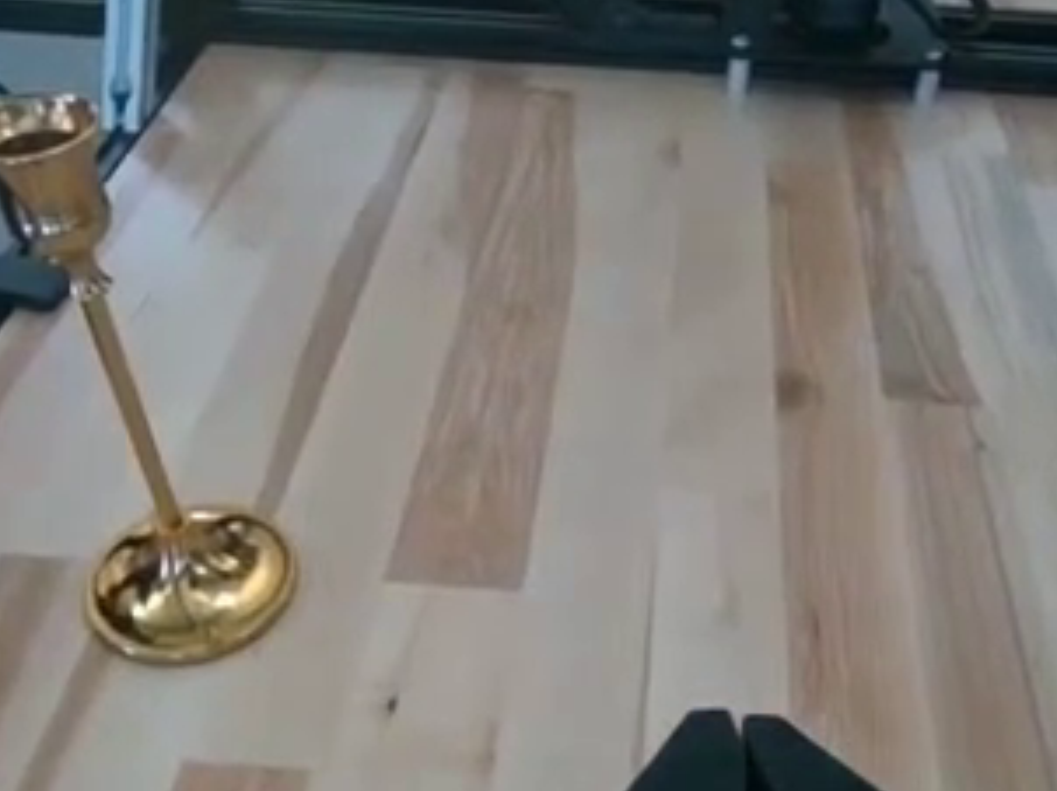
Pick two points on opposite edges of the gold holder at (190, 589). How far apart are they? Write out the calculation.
Real size ≈ 16.1 cm
Edges: (50, 95), (211, 657)
Apparent size = √((211 − 50)² + (657 − 95)²) = 585 px
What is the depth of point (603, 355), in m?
0.46
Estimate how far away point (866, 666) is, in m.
0.35
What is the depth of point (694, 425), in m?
0.43
